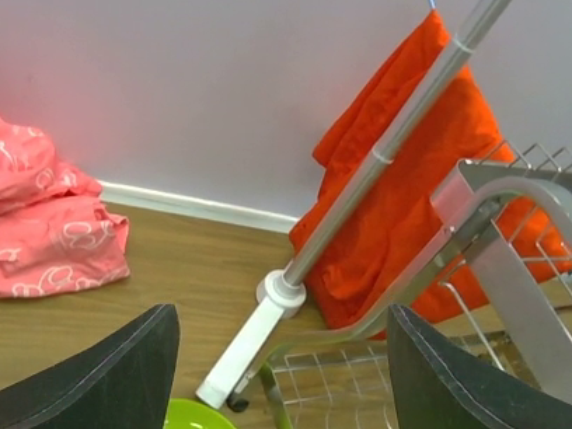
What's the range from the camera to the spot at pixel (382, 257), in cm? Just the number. 57.8
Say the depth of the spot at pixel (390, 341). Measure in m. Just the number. 0.140
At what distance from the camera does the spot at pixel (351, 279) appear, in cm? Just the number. 61.7
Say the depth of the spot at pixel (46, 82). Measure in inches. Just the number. 24.4
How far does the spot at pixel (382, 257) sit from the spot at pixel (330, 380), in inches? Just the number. 6.7
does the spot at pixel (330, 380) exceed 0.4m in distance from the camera yes
